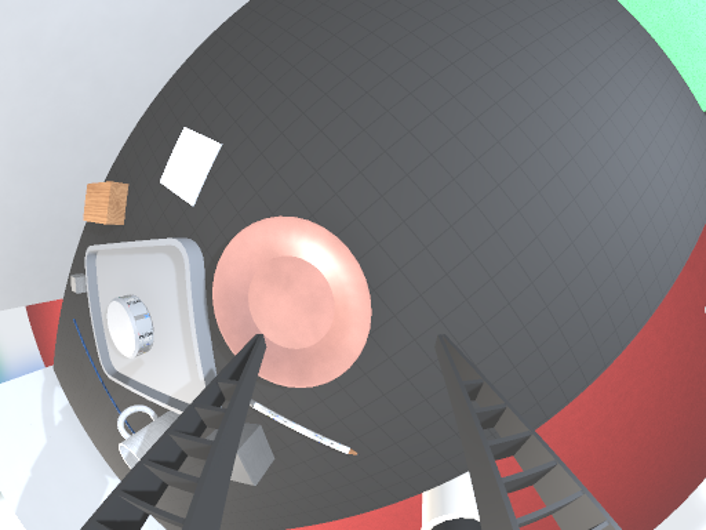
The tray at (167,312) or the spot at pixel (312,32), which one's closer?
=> The spot at pixel (312,32)
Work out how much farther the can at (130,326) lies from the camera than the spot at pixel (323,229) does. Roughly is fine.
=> 4 centimeters
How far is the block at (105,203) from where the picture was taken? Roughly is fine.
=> 27 centimeters
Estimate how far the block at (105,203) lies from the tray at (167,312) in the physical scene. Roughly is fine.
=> 18 centimeters
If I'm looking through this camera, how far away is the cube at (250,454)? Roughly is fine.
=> 24 centimeters
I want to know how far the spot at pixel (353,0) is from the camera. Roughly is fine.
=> 21 centimeters
